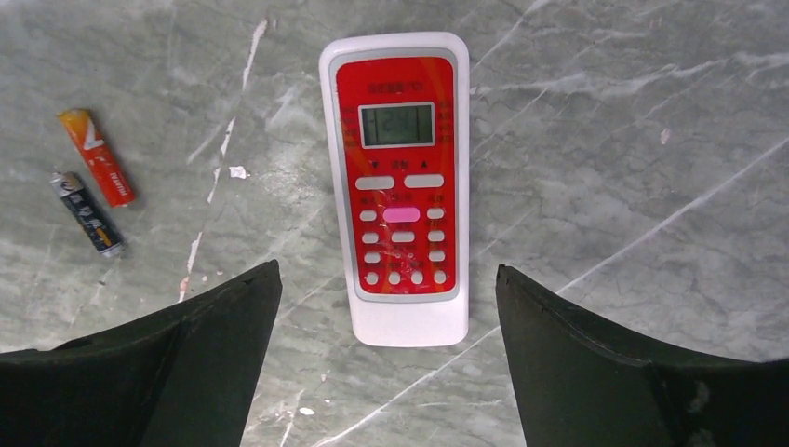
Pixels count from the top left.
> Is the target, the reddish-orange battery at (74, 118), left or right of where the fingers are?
left
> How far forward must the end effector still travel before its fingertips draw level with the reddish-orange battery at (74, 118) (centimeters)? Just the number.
5.5
